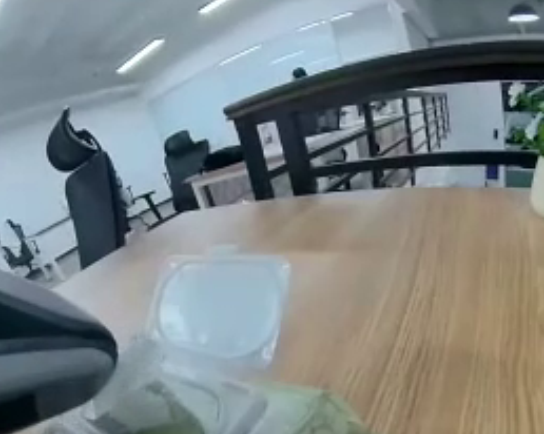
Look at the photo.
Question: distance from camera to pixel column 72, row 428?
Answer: Its depth is about 10.8 centimeters.

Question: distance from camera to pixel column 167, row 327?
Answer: Its depth is about 16.6 centimeters.

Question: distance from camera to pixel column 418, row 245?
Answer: Its depth is about 38.3 centimeters.

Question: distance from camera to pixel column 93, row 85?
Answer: Its depth is about 578.0 centimeters.

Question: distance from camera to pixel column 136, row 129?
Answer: Its depth is about 630.3 centimeters.

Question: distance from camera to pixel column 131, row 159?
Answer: Its depth is about 616.8 centimeters.

